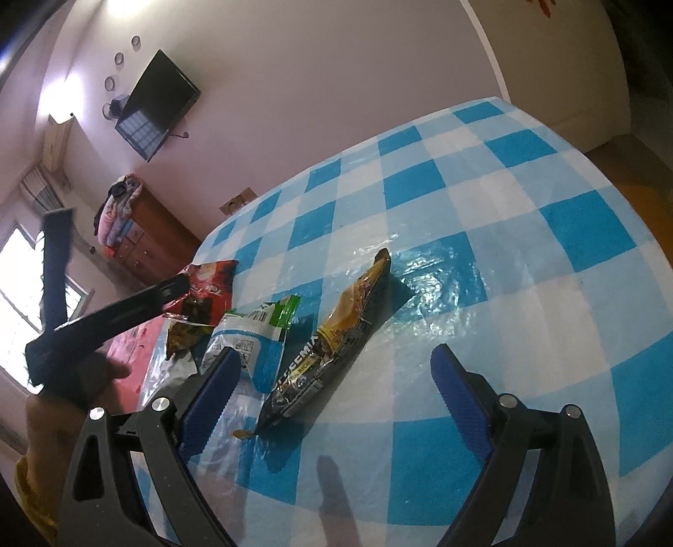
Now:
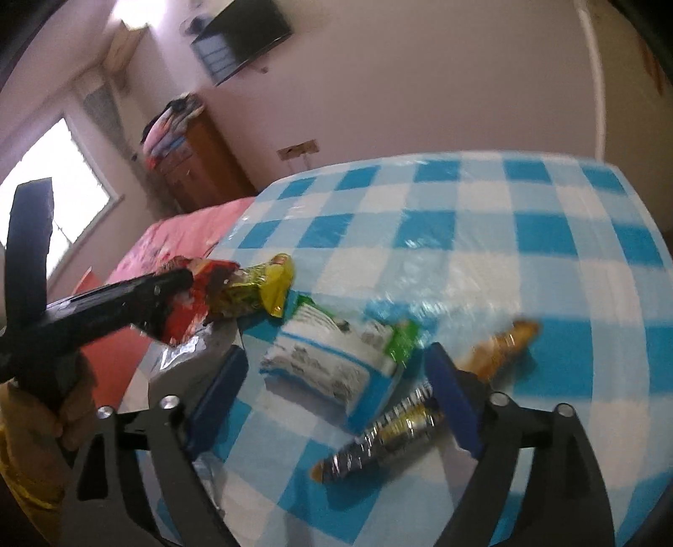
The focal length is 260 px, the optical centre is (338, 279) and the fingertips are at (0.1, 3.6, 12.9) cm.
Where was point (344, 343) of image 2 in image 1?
[239, 323]
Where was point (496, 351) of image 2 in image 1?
[356, 288]
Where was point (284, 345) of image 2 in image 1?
[210, 344]
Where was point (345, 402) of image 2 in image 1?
[247, 368]
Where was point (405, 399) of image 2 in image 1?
[296, 357]
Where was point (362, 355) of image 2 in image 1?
[250, 328]
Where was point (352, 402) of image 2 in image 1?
[250, 366]
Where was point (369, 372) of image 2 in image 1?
[258, 339]
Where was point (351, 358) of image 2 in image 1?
[244, 332]
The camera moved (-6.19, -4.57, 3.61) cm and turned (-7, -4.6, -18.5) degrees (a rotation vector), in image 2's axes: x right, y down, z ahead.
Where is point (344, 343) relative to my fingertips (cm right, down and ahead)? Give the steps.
Match in image 1: (239, 323)
Lens distortion: too large to triangulate
Depth by eye ≈ 13.7 cm
Right of the camera = (x - centre x) * depth / focal length = (344 - 338) * 13.7 / 260 = 0.3 cm
Down from the camera = (y - centre y) * depth / focal length = (343 - 279) * 13.7 / 260 = 3.4 cm
From the fingertips = (right, down, depth) - fingertips = (0.3, 3.4, 13.7) - (0.1, 3.6, 12.9) = (0.2, -0.2, 0.8) cm
Is that point where the fingertips would close? maybe
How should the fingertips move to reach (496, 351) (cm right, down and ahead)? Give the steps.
Match in image 1: (356, 288)
Lens distortion: too large to triangulate
Depth by eye ≈ 11.8 cm
Right of the camera ≈ 8.6 cm
Down from the camera ≈ 3.9 cm
From the fingertips = (right, down, depth) - fingertips = (8.6, 3.9, 11.8) - (0.1, 3.6, 12.9) = (8.5, 0.3, -1.1) cm
Is that point where the fingertips would close? no
